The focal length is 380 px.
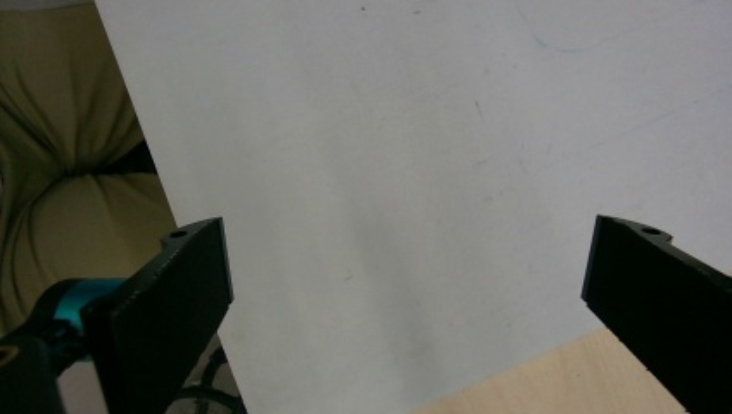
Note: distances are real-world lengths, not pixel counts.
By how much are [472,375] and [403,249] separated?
102mm

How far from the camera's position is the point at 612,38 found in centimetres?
28.9

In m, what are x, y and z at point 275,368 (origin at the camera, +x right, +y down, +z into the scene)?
(-0.064, 0.114, 0.264)

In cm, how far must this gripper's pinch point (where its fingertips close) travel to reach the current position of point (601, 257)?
5.4

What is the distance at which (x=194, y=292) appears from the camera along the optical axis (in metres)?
0.08

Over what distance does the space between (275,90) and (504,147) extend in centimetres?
17.7

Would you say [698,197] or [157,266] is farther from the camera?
[698,197]

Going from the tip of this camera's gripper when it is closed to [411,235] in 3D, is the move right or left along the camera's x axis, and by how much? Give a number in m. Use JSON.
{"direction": "right", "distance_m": 0.025}

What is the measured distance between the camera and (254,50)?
0.28 metres

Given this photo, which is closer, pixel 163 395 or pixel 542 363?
pixel 163 395

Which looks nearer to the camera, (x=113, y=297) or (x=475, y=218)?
(x=113, y=297)

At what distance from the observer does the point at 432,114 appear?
281mm

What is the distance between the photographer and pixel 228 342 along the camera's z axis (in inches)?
10.41

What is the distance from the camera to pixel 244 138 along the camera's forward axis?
0.907 feet

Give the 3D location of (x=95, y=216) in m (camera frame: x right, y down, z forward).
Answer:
(-0.287, 0.011, 0.396)

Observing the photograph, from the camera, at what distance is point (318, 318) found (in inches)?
10.52

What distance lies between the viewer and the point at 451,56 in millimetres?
285

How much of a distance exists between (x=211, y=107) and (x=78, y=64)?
253 millimetres

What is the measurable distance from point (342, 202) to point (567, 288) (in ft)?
0.57

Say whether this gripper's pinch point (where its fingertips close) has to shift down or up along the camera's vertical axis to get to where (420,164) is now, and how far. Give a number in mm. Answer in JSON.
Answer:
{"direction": "up", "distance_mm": 37}

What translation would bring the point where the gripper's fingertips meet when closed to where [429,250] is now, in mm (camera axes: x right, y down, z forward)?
(37, 26, 160)

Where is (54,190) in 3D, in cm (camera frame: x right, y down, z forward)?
(-33.8, -1.7, 40.4)

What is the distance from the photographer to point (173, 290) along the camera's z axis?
0.07m

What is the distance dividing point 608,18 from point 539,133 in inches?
4.31

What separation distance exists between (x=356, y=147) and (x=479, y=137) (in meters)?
0.09
